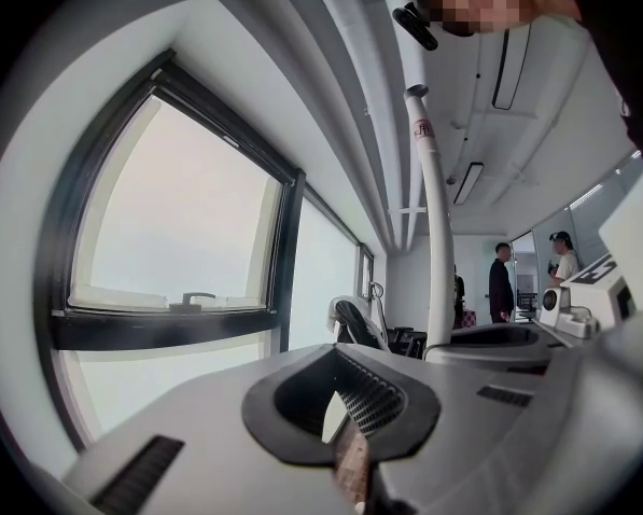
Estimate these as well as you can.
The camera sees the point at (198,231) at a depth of 0.538 meters.
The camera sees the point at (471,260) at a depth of 2.683 meters.
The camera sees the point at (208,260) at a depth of 0.576 meters.
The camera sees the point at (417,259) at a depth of 3.105 meters.
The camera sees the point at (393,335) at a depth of 1.805 meters.
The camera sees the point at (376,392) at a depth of 0.060 meters.
